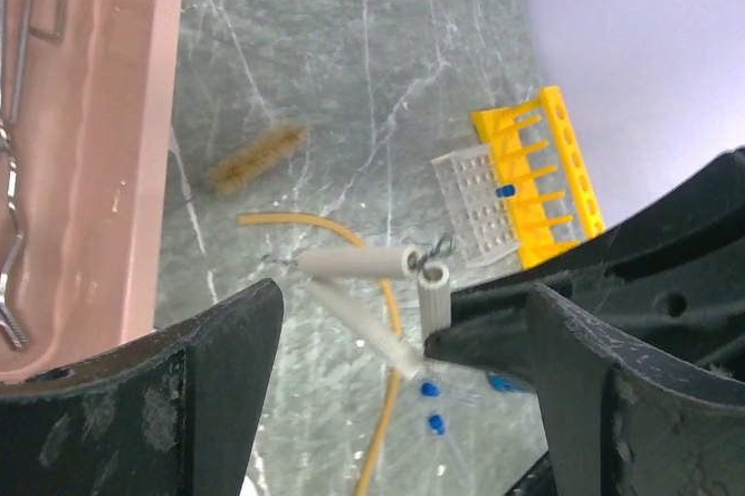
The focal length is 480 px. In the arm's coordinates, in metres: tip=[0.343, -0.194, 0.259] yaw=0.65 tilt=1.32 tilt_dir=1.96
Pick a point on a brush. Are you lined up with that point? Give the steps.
Brush: at (274, 146)
Where the gripper would land, going straight down: (327, 302)
Offset right in the image ≈ 0.070 m (measured parallel to the ground, though from here the point appears left of the landing spot)
Offset up in the image ≈ 0.165 m
Image right, in the arm's axes = (cos(yaw), sin(yaw)) = (cos(0.65), sin(0.65)) = (0.796, 0.605)
Image up, in the arm's axes = (-sin(yaw), cos(yaw)) = (-0.605, 0.796)
Move = offset right × image right + offset up × image up = 0.070 × (0.796, 0.605) + 0.165 × (-0.605, 0.796) = (-0.044, 0.174) m
Goal = tip + move = (0.343, -0.194) + (-0.044, 0.174) = (0.299, -0.020) m
Length of the move = √((-0.044)² + 0.174²) = 0.179 m
Lined up (within 0.02 m)? 0.179 ≥ 0.02, so no
